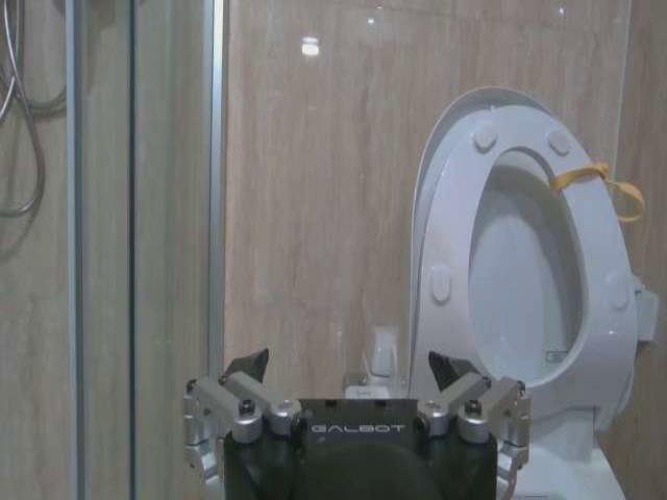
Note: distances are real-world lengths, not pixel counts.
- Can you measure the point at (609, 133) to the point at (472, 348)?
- 75.3 cm
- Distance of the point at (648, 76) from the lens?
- 84.5 cm
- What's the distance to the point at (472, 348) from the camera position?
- 52.5 cm
